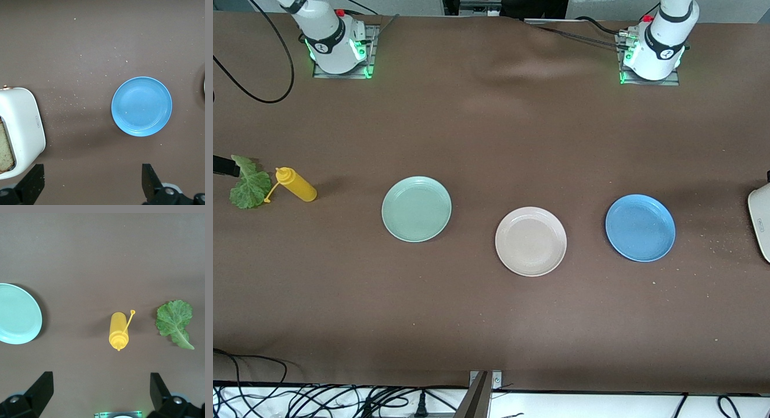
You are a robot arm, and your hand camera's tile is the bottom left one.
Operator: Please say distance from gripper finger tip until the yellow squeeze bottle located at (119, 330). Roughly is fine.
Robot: The gap is 9 inches.
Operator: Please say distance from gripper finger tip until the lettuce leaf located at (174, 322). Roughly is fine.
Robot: The gap is 15 inches.
